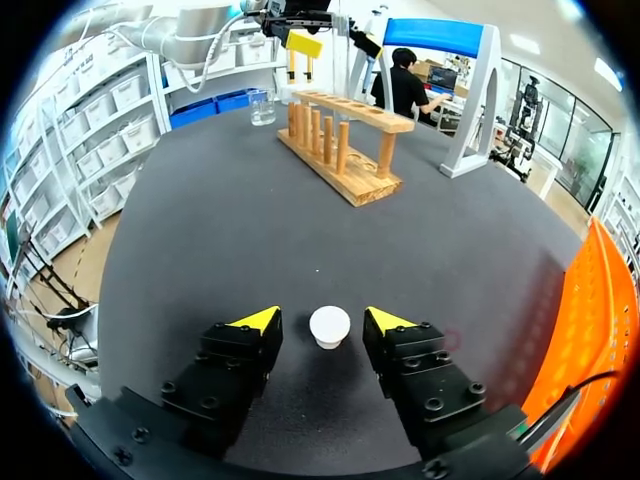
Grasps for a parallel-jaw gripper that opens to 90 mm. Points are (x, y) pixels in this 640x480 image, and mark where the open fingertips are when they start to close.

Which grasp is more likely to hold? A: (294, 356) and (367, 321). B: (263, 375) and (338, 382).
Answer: A

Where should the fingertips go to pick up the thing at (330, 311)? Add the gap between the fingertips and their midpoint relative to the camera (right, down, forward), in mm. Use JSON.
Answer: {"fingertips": [[294, 330], [364, 334]], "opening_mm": 43, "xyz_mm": [3, 61, 119]}

